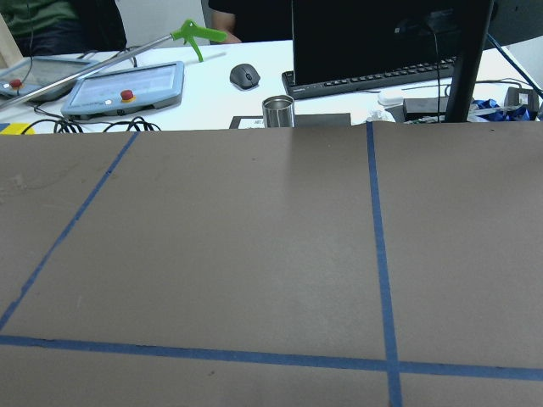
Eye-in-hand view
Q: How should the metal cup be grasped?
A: Grip it gently around its sides, keeping it upright.
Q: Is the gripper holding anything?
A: No gripper is visible in the photo, and nothing appears to be held.
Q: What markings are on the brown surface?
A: It has straight blue lines that look like tape.
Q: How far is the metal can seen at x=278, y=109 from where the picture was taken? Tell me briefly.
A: The depth is 668 mm.
